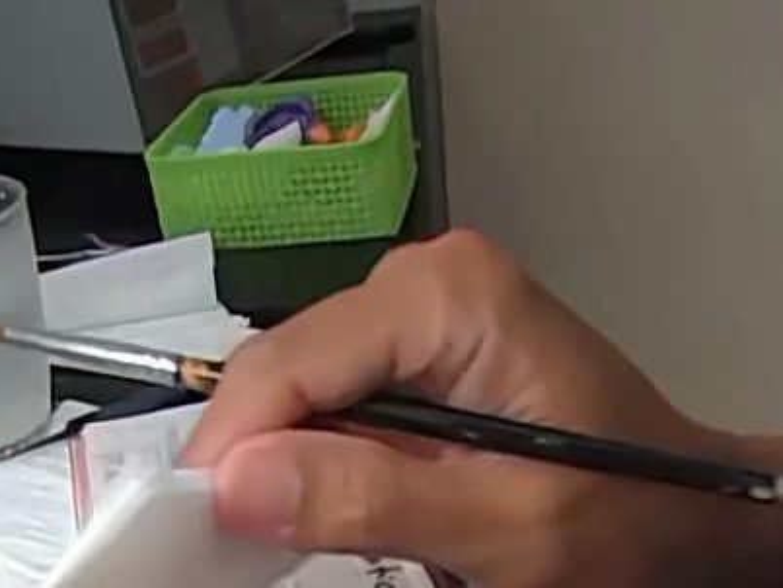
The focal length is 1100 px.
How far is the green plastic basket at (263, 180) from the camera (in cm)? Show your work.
Edges: (149, 176), (415, 149)
Actual size ≈ 15.2 cm
Size in the image = √((415 - 149)² + (176 - 149)²) = 267 px
Depth = focal length × actual size / size in the image = 1100 × 15.2 / 267 = 62.6 cm
